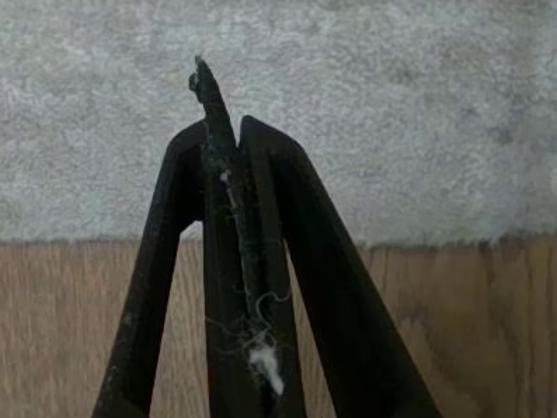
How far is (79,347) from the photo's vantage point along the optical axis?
0.549 meters

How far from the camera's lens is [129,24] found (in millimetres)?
467

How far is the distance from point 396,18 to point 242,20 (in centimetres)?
7.9

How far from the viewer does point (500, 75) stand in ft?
1.618

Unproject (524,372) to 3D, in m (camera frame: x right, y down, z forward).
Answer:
(0.148, 0.101, 0.588)

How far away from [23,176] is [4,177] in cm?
1.0

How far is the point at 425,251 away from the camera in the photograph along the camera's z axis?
55.1cm

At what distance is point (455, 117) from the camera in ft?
1.635

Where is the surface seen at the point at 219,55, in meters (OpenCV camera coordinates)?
(-0.033, -0.081, 0.478)

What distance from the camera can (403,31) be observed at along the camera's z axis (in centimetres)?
48.1

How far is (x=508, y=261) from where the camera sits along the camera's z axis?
21.95 inches

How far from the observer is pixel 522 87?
0.497 meters

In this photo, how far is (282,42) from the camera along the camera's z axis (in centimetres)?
47.9

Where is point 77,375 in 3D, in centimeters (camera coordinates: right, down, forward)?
(-12.6, 10.3, 55.7)
